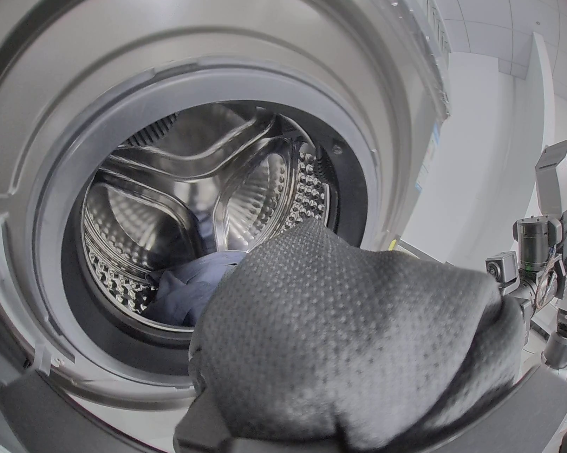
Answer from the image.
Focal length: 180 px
The camera is separated from the spot at pixel 145,247 by 35.9 centimeters.
The spot at pixel 394,240 has a depth from the camera of 29.9 centimeters.
The spot at pixel 444,196 sits 164.7 centimeters from the camera.
A straight line from the spot at pixel 145,247 to the spot at pixel 394,240 would be 52.6 centimeters long.
The picture puts the spot at pixel 183,145 at a depth of 29.9 centimeters.
